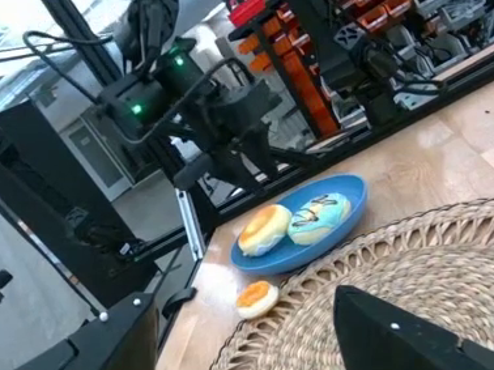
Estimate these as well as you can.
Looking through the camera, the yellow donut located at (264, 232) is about 21.3 inches away.
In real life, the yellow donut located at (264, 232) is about 3.1 inches long.
